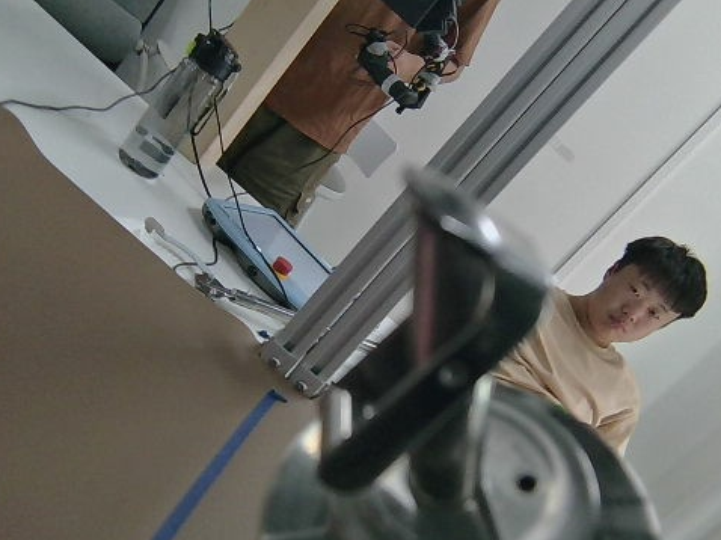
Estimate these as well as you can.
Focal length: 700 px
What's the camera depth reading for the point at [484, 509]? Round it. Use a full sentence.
The camera is separated from the point at [484, 509] by 17 cm.
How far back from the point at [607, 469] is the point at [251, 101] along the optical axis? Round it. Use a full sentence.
From the camera, the point at [251, 101] is more distant than the point at [607, 469] by 109 cm.
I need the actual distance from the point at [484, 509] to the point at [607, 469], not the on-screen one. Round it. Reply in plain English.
Straight-line distance, the point at [484, 509] to the point at [607, 469]: 4 cm.
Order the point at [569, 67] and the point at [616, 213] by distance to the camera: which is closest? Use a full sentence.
Depth-wise, of the point at [569, 67] and the point at [616, 213], the nearer is the point at [569, 67].
